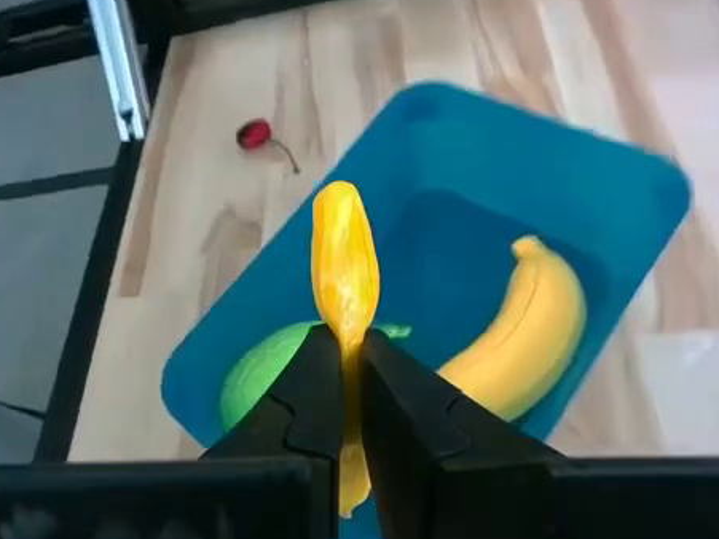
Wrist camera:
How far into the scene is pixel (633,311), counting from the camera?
Depth: 24.3 centimeters.
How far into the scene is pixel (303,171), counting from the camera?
Depth: 31.6 centimeters.
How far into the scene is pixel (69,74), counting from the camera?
Depth: 181.9 centimeters.
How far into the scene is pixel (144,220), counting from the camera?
Depth: 32.0 centimeters.
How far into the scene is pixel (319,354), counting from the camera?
Depth: 9.0 centimeters.
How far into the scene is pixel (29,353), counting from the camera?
Depth: 126.6 centimeters.
